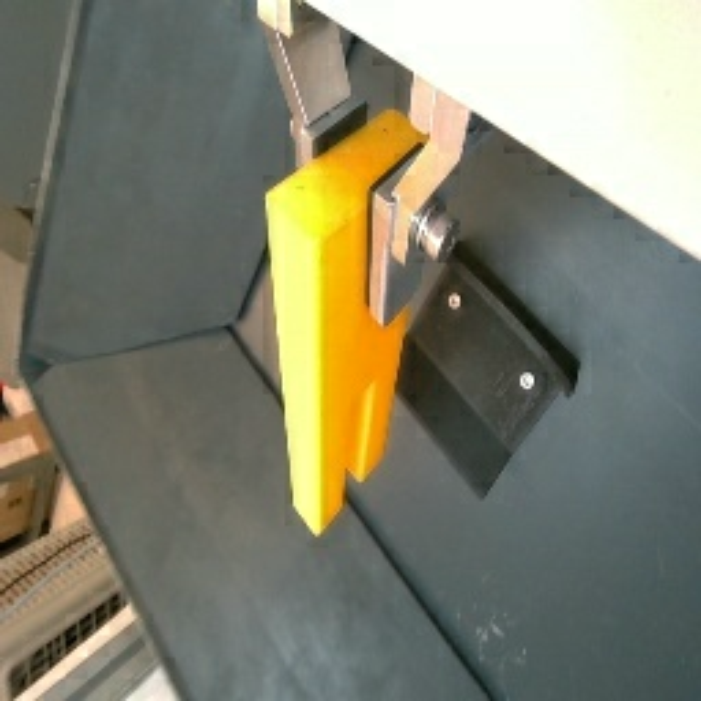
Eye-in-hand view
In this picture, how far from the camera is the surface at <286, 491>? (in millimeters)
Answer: About 448 mm.
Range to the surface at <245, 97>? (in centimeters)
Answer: About 39.6 cm.
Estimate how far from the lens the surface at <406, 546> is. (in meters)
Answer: About 0.426 m.
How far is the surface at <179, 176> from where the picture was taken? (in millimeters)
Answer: About 422 mm.
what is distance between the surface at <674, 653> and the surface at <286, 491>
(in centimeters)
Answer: About 34.0 cm.
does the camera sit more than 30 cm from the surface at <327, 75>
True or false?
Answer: False.
